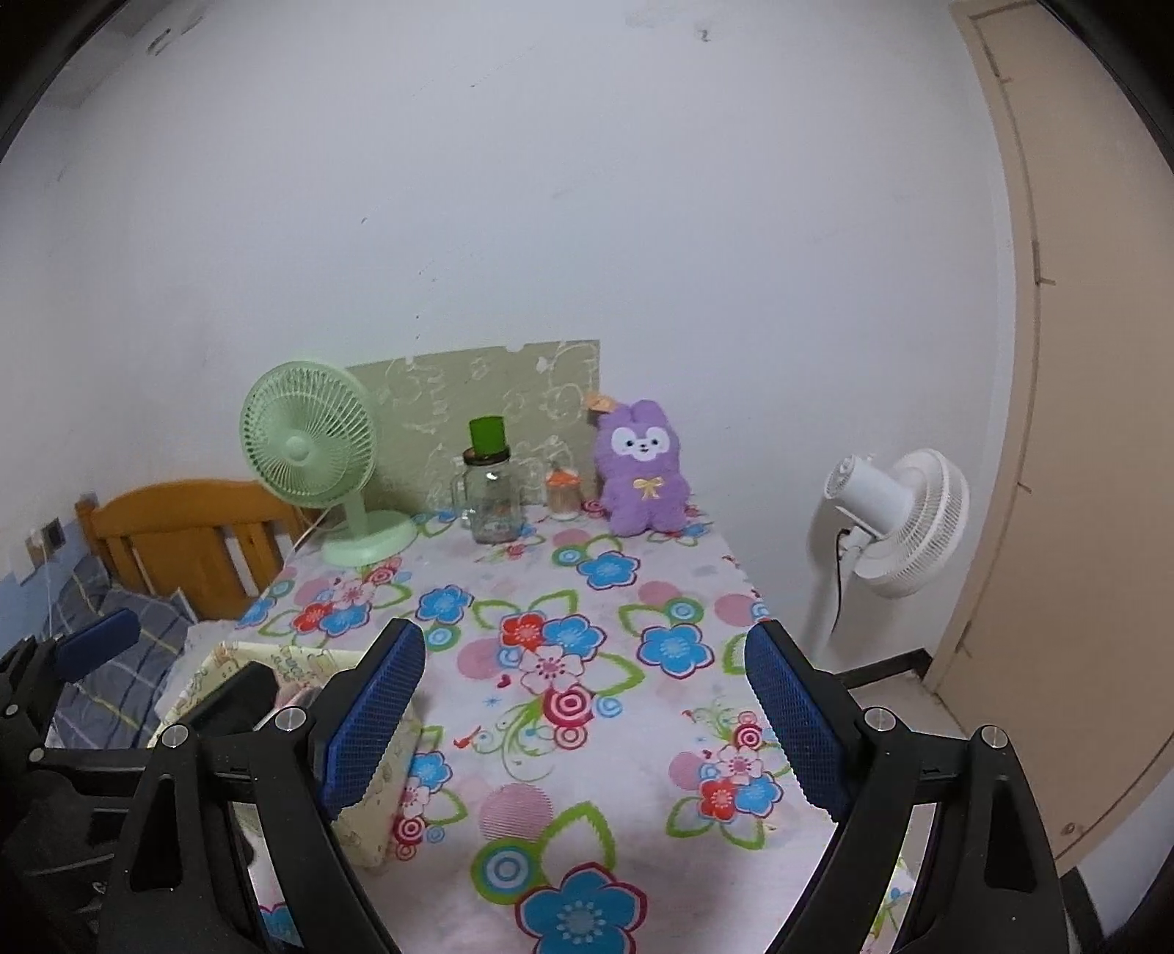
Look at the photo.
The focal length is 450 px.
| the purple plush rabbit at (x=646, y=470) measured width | 12.7 centimeters. |
